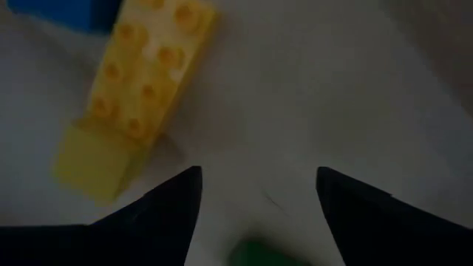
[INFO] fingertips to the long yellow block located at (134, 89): 6.5 cm.
